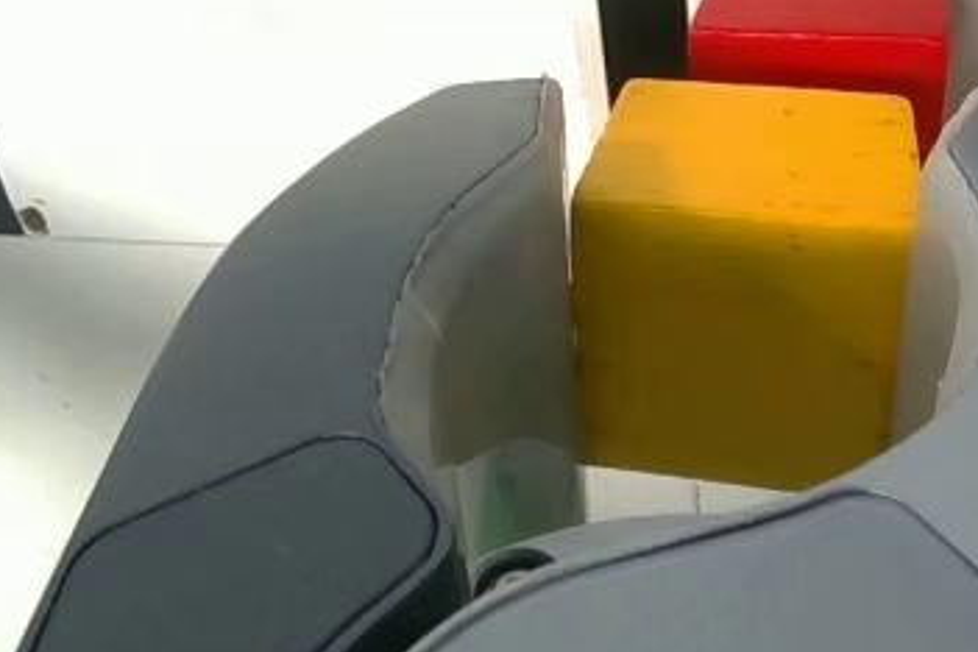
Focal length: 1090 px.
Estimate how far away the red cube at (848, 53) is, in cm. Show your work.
True size ≈ 4.0 cm
Opposite edges: (689, 50), (948, 56)
Apparent size = √((948 - 689)² + (56 - 50)²) = 259 px
Depth = focal length × true size / apparent size = 1090 × 4.0 / 259 = 16.8 cm
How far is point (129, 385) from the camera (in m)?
0.316
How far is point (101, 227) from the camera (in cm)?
28.8
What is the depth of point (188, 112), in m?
0.261
